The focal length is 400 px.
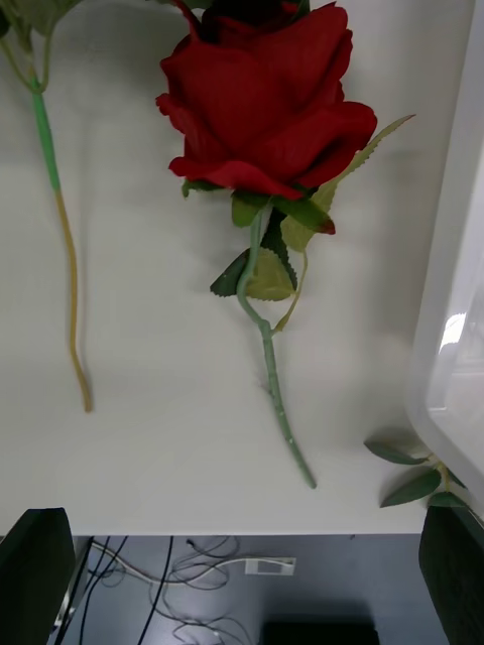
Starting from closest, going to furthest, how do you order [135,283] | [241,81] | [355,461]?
[241,81], [135,283], [355,461]

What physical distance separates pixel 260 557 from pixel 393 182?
1788 mm

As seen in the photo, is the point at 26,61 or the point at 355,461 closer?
the point at 26,61

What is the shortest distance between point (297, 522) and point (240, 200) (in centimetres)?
29.6

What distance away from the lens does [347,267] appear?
8.61 inches

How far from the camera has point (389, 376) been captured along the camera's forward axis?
25.7 centimetres

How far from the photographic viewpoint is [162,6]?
162mm

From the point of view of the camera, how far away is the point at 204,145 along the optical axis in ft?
0.447

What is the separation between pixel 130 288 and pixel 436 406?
186 millimetres

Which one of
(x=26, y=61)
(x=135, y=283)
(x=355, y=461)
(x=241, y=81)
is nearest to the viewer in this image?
(x=241, y=81)

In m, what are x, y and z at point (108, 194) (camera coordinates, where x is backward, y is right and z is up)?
(-0.201, -0.065, 0.066)

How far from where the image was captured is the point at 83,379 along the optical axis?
26.3 centimetres

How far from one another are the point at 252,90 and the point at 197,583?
205.2cm

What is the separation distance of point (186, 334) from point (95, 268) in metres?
0.065

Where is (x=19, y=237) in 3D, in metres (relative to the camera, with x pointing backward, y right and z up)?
(-0.214, -0.118, 0.047)

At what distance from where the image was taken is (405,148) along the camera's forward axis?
187mm

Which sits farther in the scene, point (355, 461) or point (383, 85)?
point (355, 461)

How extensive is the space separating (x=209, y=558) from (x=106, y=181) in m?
1.809

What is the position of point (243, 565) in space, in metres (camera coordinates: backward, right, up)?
(-1.675, 0.029, -1.033)

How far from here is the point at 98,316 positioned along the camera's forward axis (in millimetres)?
239

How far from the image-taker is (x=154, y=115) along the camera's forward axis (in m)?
0.182

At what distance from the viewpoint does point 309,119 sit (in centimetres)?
12.8
